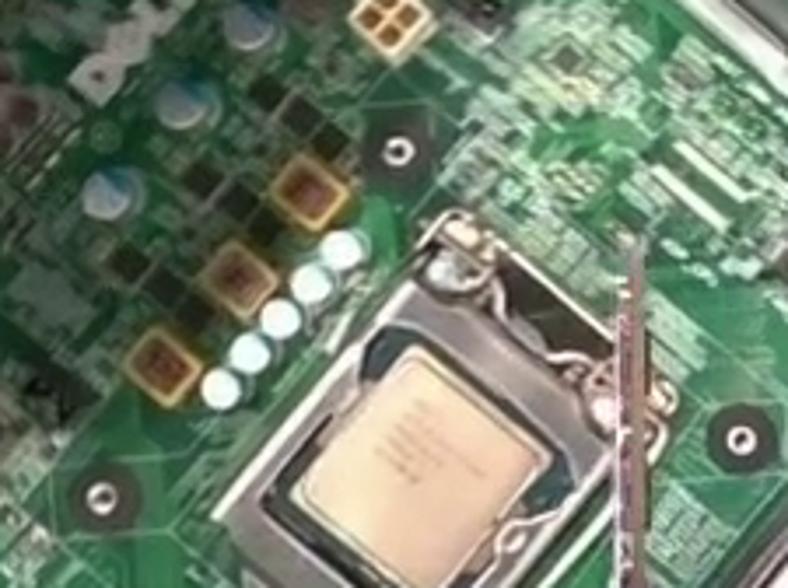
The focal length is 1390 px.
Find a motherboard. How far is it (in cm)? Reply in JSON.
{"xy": [85, 502], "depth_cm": 22.8}
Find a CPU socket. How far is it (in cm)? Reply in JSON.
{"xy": [443, 453], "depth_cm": 22.5}
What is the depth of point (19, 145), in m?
0.231
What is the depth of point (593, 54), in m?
0.236
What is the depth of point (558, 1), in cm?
23.6
